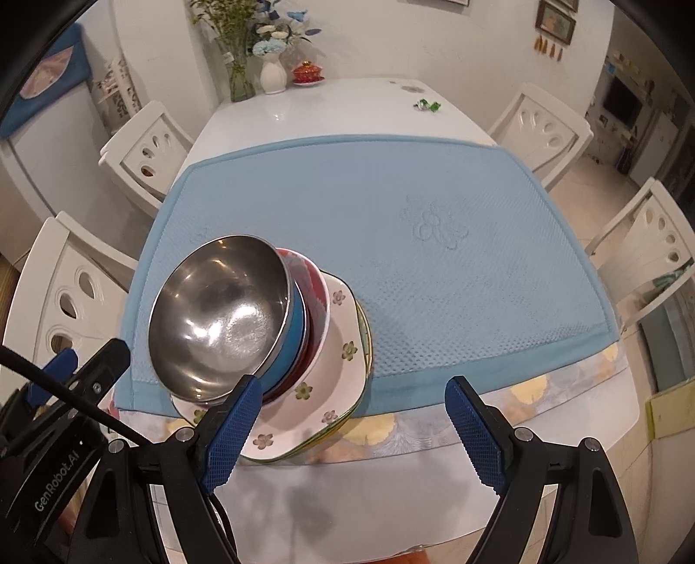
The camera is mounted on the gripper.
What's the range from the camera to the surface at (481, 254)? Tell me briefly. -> Looking through the camera, the surface at (481, 254) is about 32.4 centimeters away.
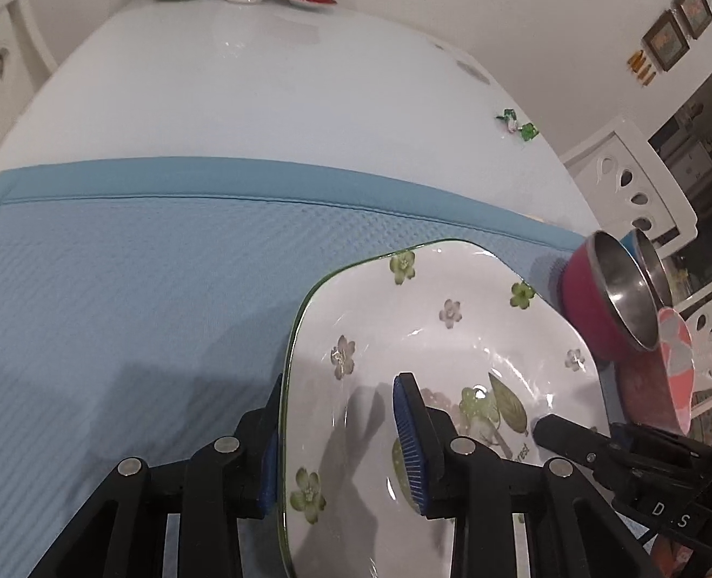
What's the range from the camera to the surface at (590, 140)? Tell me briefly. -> Looking through the camera, the surface at (590, 140) is about 64.4 centimeters away.
